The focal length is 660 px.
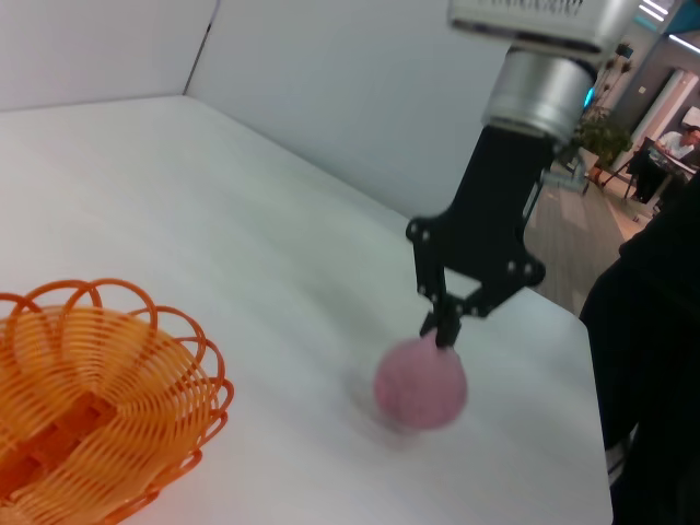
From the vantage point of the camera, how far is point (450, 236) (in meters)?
0.39

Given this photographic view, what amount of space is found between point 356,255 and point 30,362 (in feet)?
1.30

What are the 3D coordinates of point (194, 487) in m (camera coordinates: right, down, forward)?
(-0.074, 0.110, 0.333)

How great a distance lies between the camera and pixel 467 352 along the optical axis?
60.1 centimetres

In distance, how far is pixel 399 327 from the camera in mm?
584

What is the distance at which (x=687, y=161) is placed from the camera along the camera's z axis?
5.23 m

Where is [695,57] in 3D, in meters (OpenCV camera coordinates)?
(2.850, -1.687, 5.439)

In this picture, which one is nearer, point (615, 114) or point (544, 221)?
point (544, 221)

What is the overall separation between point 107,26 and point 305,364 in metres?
0.42

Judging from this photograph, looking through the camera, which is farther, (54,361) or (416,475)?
(416,475)

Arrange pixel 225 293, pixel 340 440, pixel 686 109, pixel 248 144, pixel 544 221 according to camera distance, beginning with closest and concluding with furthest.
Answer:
pixel 340 440
pixel 225 293
pixel 248 144
pixel 544 221
pixel 686 109

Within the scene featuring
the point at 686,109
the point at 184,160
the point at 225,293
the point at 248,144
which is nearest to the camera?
the point at 225,293

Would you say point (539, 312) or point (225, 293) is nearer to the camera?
point (225, 293)

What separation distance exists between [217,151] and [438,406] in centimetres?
44.6

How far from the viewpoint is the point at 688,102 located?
17.185ft

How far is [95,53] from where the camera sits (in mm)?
669

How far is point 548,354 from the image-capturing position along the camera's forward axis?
2.240 ft

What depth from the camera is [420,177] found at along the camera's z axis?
85.1 centimetres

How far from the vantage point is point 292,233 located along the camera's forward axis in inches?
25.73

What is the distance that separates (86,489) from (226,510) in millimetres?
71

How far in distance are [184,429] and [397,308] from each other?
0.32m

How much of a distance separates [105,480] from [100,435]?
0.03m

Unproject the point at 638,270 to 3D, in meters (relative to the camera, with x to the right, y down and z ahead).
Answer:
(0.426, 0.007, 0.969)
